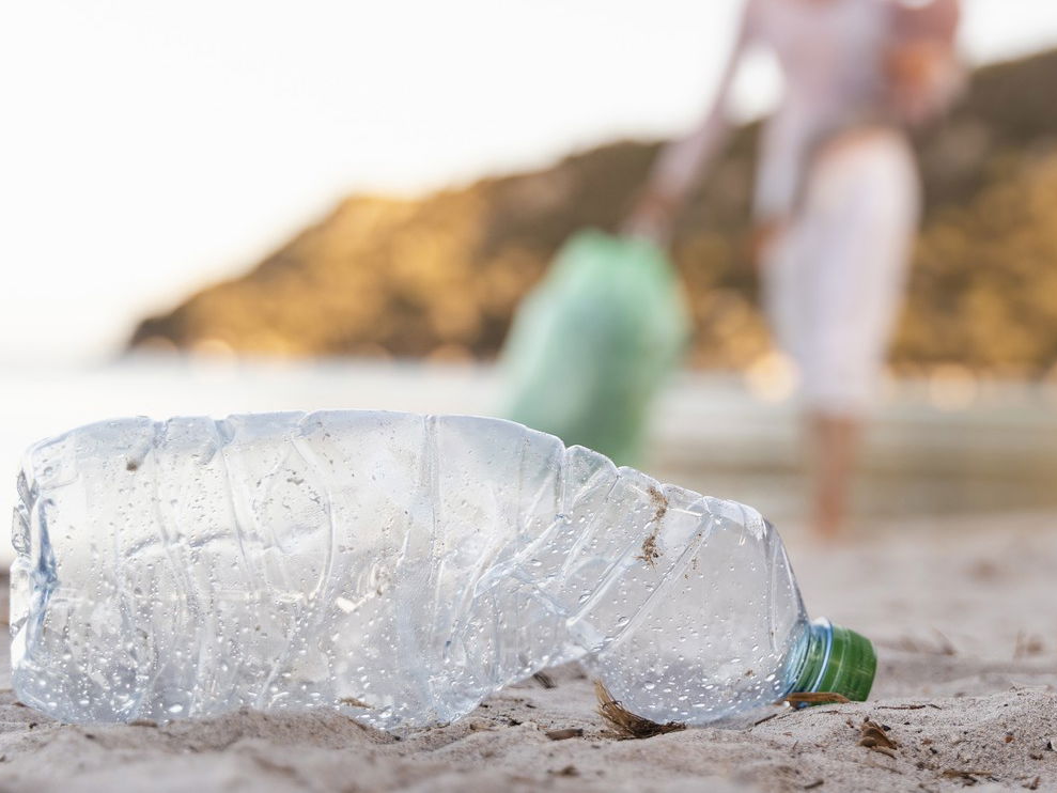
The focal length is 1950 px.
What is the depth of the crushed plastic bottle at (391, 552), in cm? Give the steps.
Edges: (10, 644), (868, 644)
Actual size: about 28.2 cm
Size in the image = 868 - 10 = 858 px
Distance from the camera = focal length * actual size / size in the image = 1950 * 28.2 / 858 = 64.1 cm
